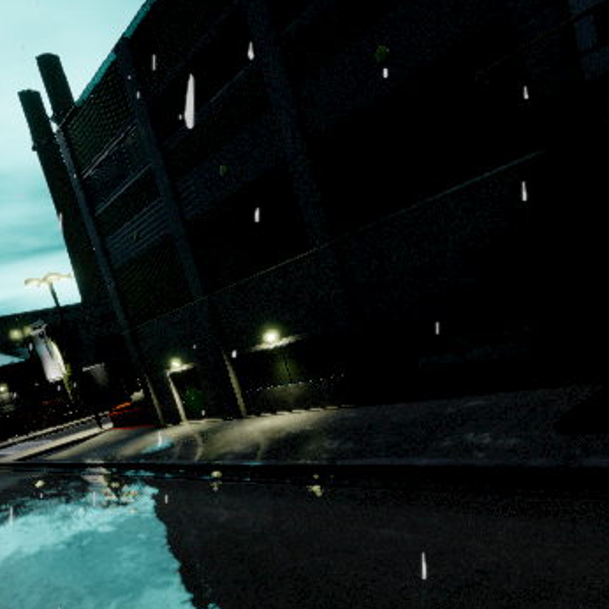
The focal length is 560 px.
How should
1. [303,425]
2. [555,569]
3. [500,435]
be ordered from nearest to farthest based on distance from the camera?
[555,569] < [500,435] < [303,425]

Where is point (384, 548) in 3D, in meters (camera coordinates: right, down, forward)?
(1.01, 3.12, 6.71)

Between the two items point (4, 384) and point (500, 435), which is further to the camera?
point (4, 384)

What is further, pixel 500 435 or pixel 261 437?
pixel 261 437

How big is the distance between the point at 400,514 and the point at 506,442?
3280 mm

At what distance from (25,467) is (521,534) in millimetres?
29210

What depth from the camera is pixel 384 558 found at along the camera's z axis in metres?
6.41

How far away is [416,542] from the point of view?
21.5 ft

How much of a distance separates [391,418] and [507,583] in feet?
31.0

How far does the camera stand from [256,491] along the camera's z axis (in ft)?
37.6

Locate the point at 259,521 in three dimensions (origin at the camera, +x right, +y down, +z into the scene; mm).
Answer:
(-752, 3754, 9391)

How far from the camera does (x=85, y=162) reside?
29.8m

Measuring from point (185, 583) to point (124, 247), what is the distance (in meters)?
22.9

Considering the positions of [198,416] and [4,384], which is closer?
[198,416]

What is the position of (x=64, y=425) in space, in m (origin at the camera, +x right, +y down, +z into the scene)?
(-23.17, 12.41, 58.42)

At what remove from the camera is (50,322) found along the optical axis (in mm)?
60377

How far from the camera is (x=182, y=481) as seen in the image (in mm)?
14828

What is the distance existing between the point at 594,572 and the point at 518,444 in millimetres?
5076

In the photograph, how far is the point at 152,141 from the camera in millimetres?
24202

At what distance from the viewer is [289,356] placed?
20.7 m

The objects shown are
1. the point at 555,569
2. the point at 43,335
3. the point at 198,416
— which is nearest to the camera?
the point at 555,569

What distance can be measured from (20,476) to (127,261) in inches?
431

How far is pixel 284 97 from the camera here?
17.8m
